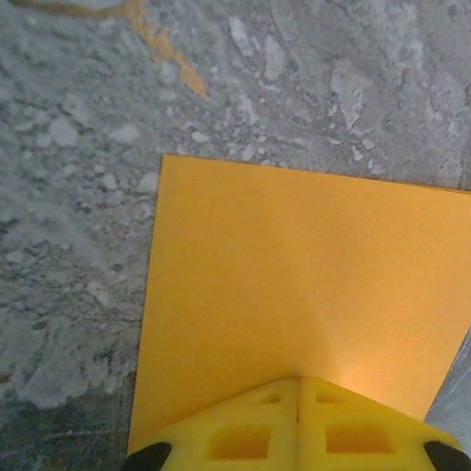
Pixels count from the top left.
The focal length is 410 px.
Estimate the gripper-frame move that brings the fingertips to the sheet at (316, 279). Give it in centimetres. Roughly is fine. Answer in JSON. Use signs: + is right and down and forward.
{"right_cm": 0, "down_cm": -3, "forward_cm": 0}

